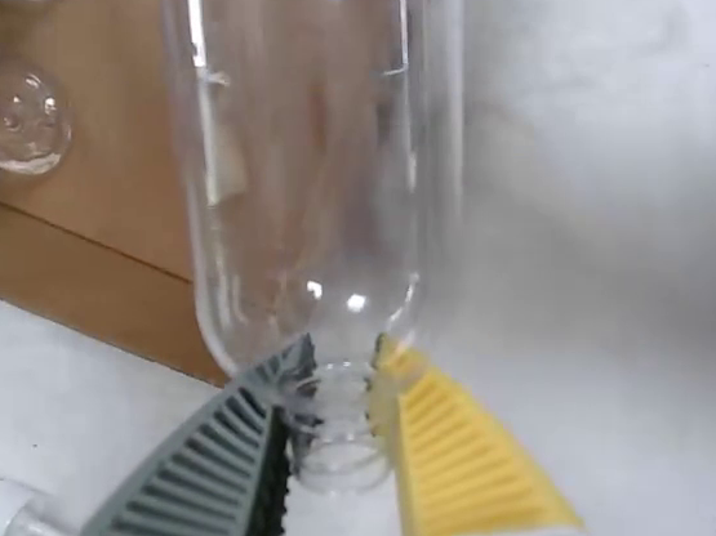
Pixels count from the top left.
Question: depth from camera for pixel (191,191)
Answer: Roughly 20.5 centimetres.

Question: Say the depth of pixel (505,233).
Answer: Roughly 18.7 centimetres.

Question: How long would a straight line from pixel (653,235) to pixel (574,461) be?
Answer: Roughly 8.1 centimetres.

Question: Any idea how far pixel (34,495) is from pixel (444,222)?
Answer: Roughly 20.0 centimetres.

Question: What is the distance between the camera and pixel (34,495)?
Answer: Roughly 24.1 centimetres.

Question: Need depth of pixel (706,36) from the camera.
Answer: Roughly 16.4 centimetres.

